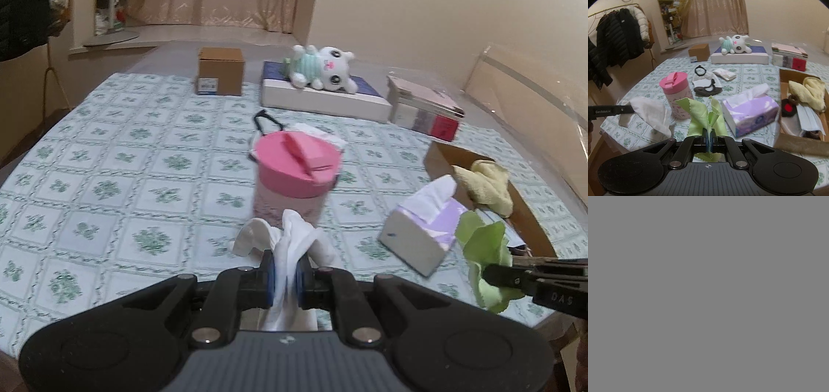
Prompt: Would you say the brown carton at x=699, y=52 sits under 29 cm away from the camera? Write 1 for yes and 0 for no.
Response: 0

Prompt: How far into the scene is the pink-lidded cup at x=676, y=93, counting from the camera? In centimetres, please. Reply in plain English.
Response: About 31.2 cm from the camera.

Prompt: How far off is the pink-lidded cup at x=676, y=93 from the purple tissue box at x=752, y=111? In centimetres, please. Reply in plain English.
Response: Close to 20.7 cm.

